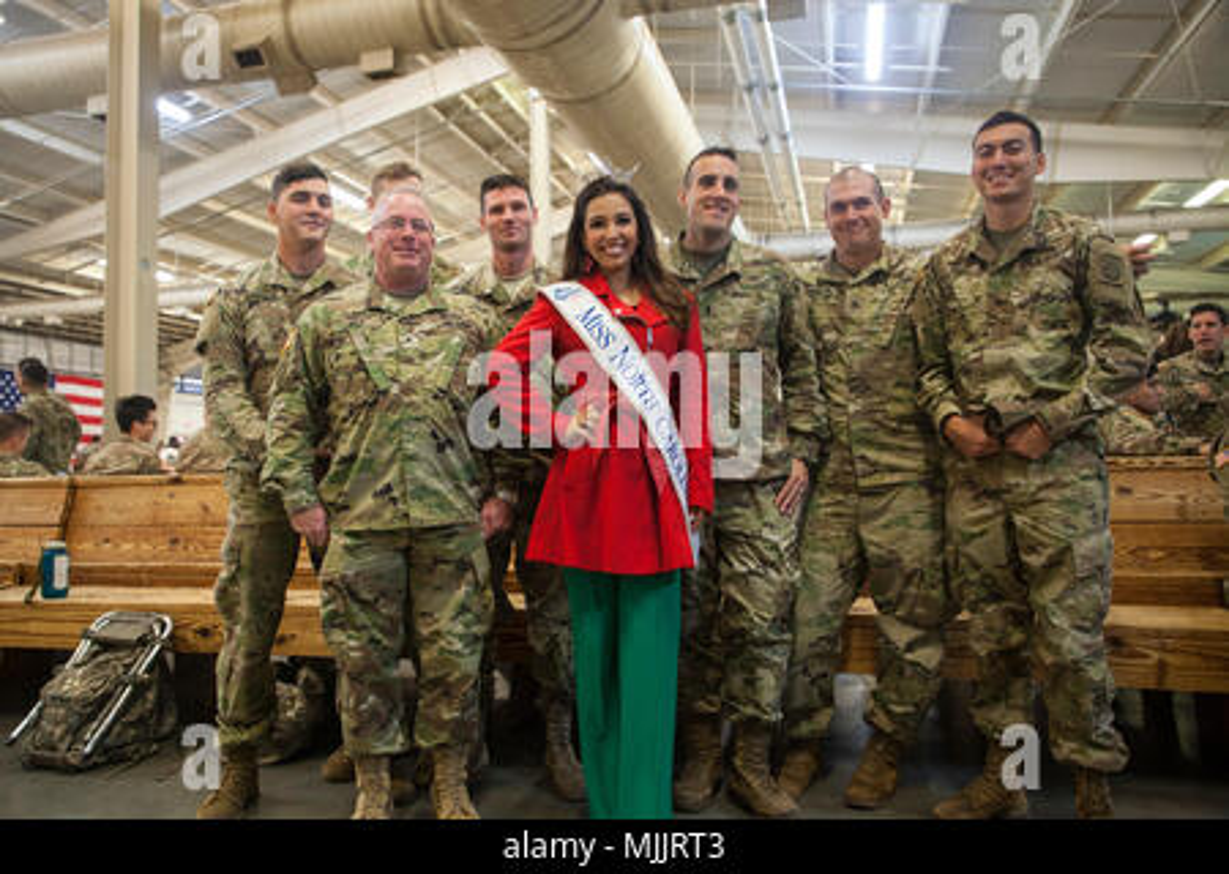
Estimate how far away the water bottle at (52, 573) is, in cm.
311.5
